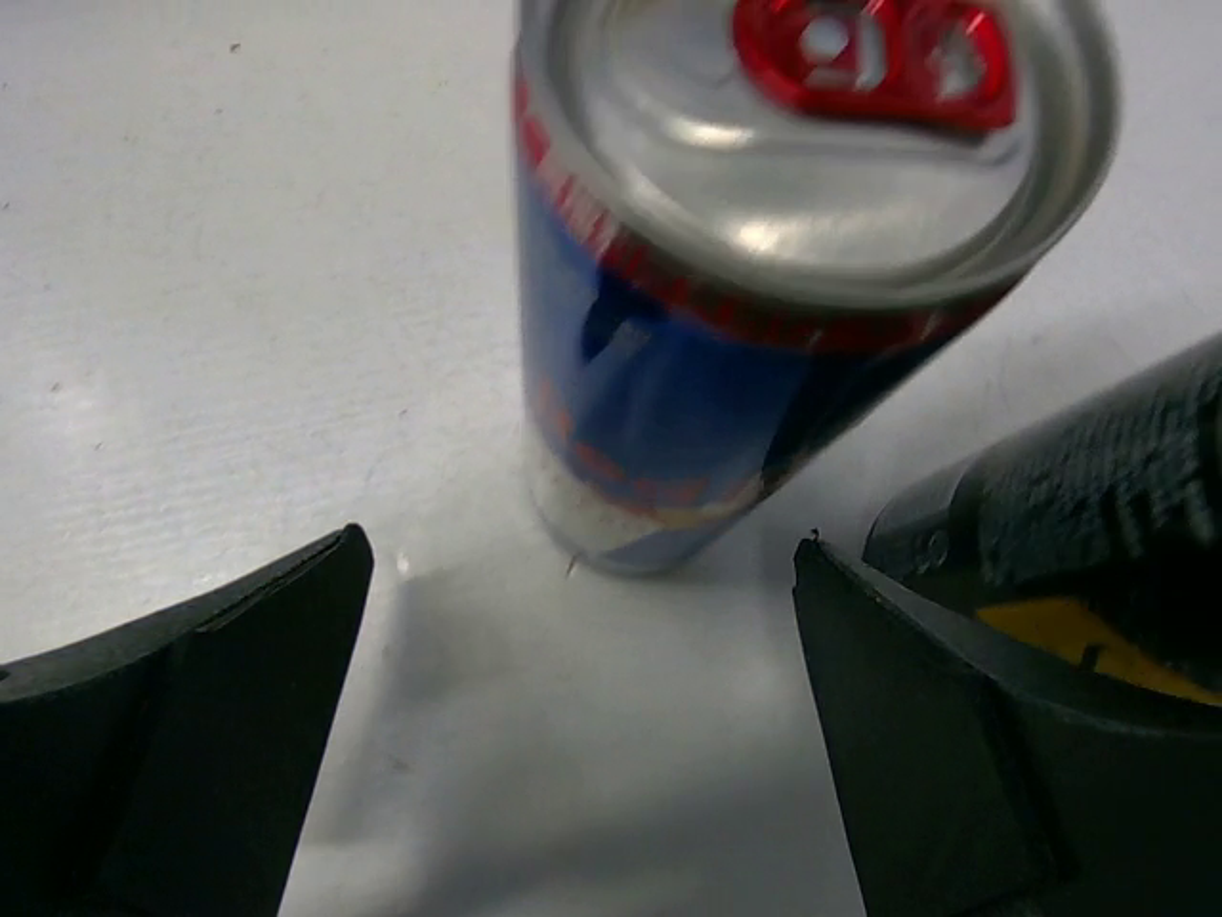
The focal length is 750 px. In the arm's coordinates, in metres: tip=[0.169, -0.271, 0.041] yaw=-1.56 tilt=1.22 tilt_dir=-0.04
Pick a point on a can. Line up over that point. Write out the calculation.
Can: pixel (778, 195)
Spot straight below the gripper: (578, 552)
Error right in the picture ≈ 0.006 m
Error up in the picture ≈ 0.007 m
Picture right, in the arm's axes = (cos(yaw), sin(yaw)) = (cos(-1.56), sin(-1.56)) = (0.011, -1.000)
Picture up, in the arm's axes = (-sin(yaw), cos(yaw)) = (1.000, 0.011)
Move = error right × picture right + error up × picture up = 0.006 × (0.011, -1.000) + 0.007 × (1.000, 0.011) = (0.007, -0.006) m
Target = tip + move = (0.169, -0.271) + (0.007, -0.006) = (0.176, -0.277) m
Distance to move = √(0.007² + (-0.006)²) = 0.009 m
Lined up to begin with (within 0.02 m)? 0.009 < 0.02, so yes
